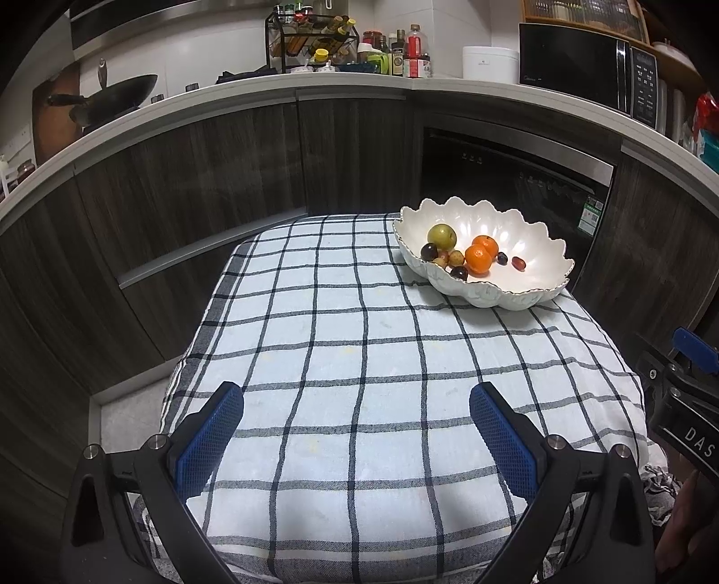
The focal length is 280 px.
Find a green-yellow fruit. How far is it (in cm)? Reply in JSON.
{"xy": [443, 236], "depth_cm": 41.3}
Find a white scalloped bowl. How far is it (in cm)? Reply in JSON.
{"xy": [528, 293], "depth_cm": 26.6}
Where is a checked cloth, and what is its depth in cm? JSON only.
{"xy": [358, 469], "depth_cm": 20.0}
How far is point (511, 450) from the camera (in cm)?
6.9
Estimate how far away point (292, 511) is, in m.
0.170
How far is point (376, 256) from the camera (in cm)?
44.7
